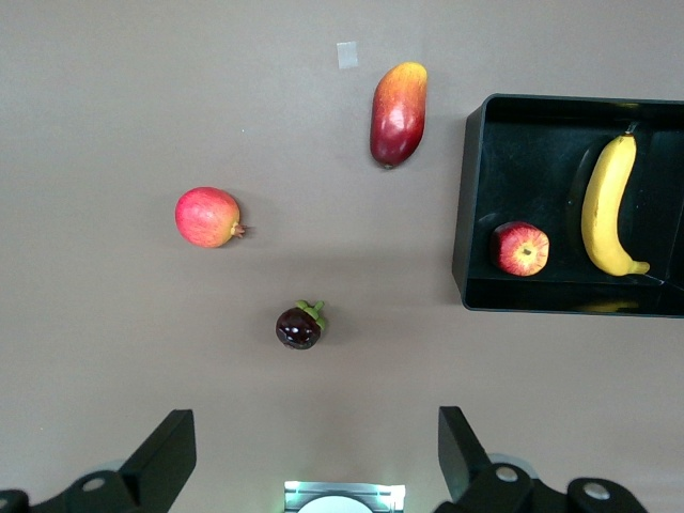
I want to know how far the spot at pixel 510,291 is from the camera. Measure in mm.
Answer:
545
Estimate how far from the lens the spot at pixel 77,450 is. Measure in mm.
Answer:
675
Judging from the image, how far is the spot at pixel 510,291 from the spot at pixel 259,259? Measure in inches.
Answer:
13.5
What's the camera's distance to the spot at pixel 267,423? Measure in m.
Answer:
0.652
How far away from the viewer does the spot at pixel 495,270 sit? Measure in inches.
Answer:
22.8
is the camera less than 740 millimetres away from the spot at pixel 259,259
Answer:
Yes
